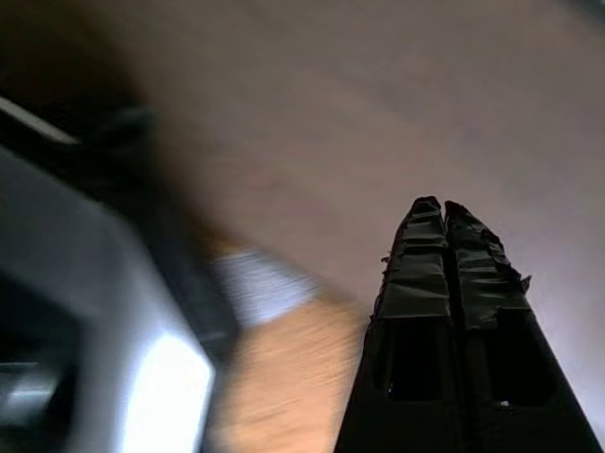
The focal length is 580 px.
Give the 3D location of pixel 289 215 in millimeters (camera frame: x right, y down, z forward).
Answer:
(-12, -12, 667)

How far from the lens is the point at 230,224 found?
0.683 meters

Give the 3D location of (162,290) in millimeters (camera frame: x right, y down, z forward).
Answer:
(-116, 55, 509)

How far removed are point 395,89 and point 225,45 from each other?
18.3 cm

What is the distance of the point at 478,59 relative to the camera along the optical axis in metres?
0.578

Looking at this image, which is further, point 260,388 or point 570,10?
point 260,388

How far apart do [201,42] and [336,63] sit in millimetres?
143

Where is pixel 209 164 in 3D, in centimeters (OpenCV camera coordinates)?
(-10.0, -6.9, 66.7)

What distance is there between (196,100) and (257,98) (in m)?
0.067

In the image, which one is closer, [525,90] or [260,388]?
[525,90]

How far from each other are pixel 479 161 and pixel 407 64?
0.422ft

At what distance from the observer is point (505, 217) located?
62.1cm

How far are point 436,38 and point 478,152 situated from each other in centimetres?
12.6

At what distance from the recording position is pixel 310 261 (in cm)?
67.8

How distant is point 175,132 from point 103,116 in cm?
7.2

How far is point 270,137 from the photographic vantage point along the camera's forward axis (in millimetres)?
645

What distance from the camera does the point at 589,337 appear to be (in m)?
0.645

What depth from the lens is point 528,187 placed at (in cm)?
60.5

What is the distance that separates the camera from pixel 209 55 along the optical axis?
2.075 feet

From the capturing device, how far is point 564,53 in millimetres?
558
